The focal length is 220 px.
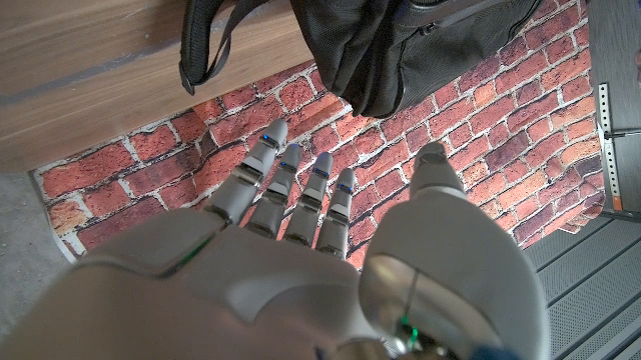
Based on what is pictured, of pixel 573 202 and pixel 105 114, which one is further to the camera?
pixel 573 202

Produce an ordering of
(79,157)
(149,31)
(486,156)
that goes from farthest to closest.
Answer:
(486,156)
(79,157)
(149,31)

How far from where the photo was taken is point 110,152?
52.9 centimetres

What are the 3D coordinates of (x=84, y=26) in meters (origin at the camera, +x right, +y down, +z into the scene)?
(-0.246, -0.152, 0.228)

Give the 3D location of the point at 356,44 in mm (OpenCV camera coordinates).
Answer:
(28, -118, 198)

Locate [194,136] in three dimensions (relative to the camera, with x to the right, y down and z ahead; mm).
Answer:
(-339, -123, 580)

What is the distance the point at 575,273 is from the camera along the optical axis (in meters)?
1.417

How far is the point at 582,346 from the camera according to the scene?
46.15 inches

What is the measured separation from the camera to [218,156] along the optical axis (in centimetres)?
54.0

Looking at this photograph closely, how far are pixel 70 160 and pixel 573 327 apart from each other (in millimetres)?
2225

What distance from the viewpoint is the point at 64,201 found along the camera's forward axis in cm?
50.6

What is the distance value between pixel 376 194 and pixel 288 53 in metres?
0.423

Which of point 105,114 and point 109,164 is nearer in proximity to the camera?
point 105,114

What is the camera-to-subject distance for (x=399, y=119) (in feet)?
2.202

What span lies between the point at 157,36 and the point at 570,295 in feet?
7.013

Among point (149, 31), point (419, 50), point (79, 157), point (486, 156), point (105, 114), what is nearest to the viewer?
point (419, 50)

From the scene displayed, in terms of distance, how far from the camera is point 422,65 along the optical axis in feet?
0.770

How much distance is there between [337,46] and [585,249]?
225.0 cm

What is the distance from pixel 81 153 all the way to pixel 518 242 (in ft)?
4.325

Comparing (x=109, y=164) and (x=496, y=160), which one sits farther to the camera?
(x=496, y=160)

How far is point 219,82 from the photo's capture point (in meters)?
0.481

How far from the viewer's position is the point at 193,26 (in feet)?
0.773

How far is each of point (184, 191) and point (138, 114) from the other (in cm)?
20.0
